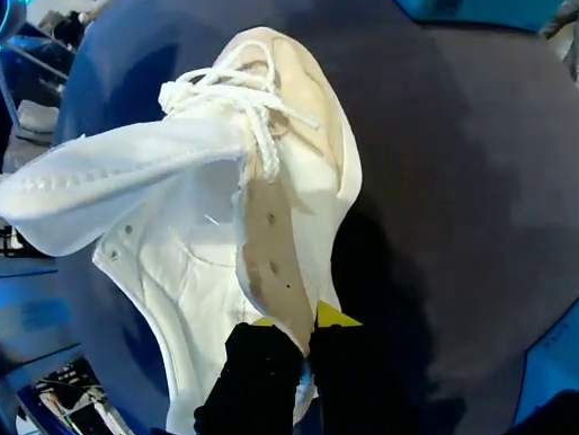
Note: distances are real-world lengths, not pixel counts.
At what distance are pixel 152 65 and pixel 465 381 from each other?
534 millimetres

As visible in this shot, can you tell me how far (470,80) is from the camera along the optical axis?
0.529ft

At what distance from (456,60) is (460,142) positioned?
0.105 metres

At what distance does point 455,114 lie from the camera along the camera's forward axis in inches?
6.51

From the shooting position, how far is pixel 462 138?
0.538 ft

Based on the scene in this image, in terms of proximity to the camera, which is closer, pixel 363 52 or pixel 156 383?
pixel 363 52

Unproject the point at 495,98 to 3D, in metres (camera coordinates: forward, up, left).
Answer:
(0.155, 0.127, -0.214)

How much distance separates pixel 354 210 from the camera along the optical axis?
18.1cm

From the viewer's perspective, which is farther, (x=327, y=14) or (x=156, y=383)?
(x=156, y=383)

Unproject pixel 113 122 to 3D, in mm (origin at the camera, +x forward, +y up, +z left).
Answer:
(241, 128, 247)

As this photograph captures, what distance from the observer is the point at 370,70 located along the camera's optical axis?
0.597 ft

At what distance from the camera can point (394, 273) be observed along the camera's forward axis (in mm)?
173

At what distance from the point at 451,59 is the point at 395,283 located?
0.782ft

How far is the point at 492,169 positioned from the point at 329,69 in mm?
182

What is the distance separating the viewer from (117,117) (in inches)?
9.42

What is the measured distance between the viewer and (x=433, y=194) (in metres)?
0.169

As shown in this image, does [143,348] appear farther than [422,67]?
Yes
